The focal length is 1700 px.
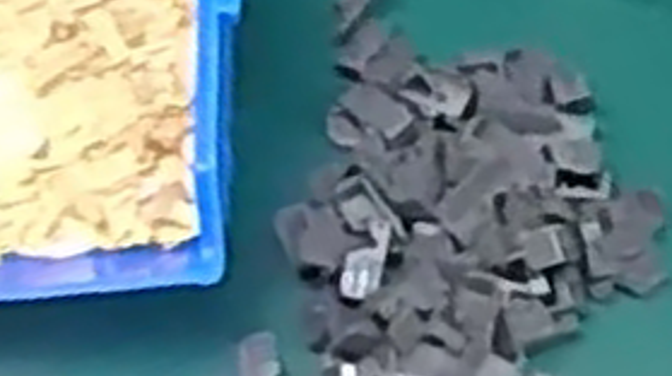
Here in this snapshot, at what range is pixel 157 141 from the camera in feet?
1.517

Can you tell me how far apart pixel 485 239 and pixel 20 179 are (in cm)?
12.6

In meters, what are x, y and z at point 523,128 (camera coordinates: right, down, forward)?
(0.050, -0.016, 0.454)

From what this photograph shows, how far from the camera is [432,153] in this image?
44.9 cm

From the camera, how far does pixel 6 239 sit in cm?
46.0

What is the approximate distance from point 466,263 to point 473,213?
0.049 feet

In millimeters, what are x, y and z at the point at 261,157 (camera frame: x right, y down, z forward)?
(-20, -8, 468)

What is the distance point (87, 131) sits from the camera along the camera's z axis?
46.6 cm

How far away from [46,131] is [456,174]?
113 millimetres

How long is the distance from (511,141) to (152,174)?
0.315ft

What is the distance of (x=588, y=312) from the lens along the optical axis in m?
0.440

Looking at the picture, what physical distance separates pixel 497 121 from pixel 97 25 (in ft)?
0.382

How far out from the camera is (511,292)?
433mm

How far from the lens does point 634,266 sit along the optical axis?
441mm

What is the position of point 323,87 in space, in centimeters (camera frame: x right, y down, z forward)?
(-0.3, -2.8, 47.8)

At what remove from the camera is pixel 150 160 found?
1.509 feet

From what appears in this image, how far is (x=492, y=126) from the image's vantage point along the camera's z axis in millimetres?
453
